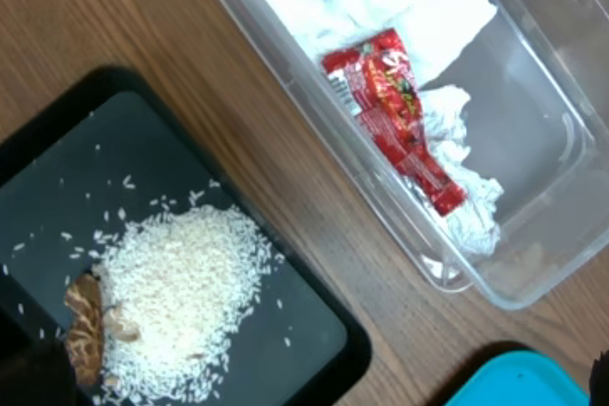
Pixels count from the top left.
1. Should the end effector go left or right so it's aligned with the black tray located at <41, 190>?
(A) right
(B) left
(B) left
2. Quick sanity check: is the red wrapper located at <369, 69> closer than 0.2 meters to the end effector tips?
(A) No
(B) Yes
(A) No
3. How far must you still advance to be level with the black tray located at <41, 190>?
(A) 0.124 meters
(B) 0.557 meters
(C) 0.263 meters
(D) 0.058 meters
(C) 0.263 meters
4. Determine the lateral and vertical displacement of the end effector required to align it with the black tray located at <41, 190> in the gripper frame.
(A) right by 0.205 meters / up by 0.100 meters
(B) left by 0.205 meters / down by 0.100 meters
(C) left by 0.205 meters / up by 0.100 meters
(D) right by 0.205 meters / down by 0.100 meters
(B) left by 0.205 meters / down by 0.100 meters
